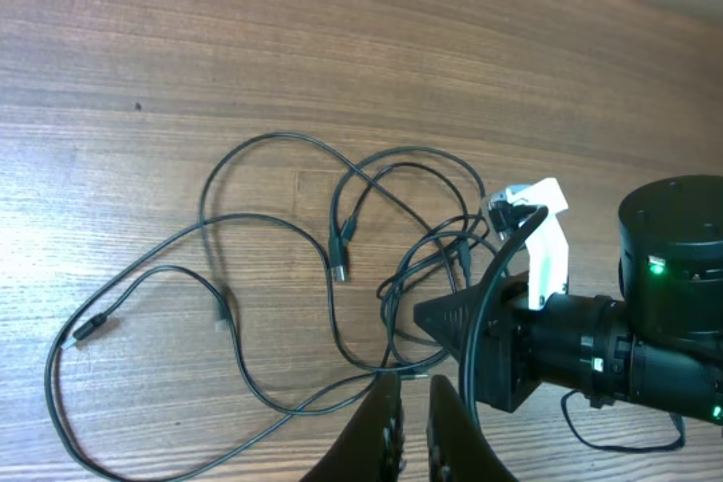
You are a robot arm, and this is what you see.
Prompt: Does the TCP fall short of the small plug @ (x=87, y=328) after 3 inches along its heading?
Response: yes

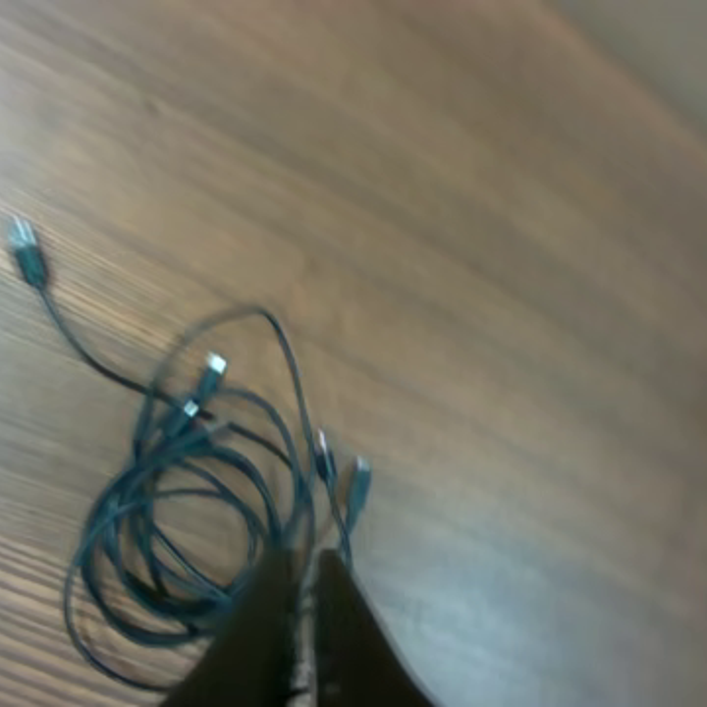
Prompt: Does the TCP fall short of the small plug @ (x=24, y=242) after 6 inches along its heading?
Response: yes

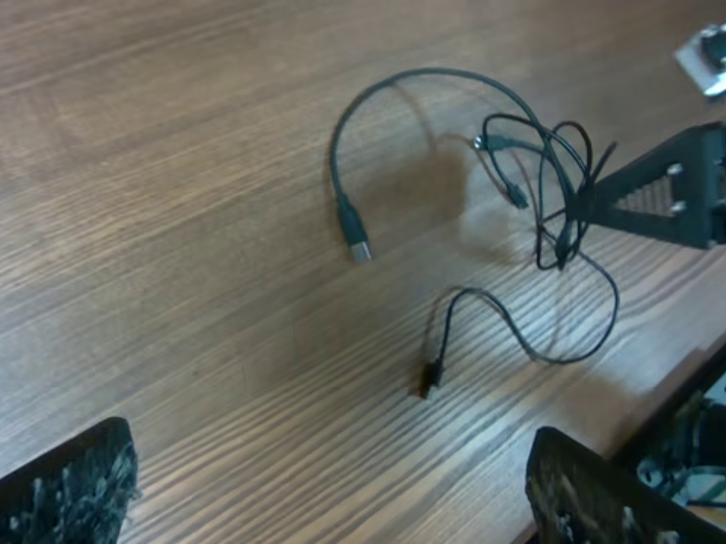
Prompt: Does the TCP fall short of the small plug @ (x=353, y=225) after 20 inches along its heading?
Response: no

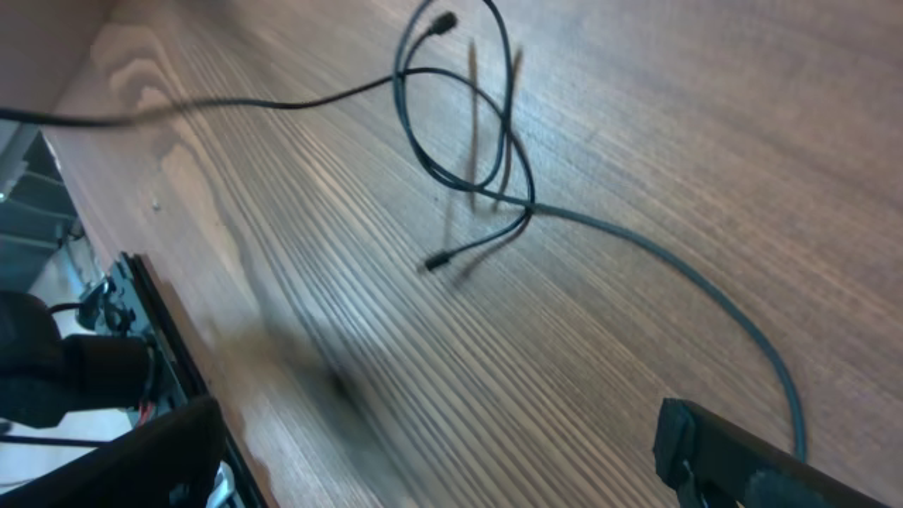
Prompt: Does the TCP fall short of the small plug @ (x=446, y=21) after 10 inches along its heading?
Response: yes

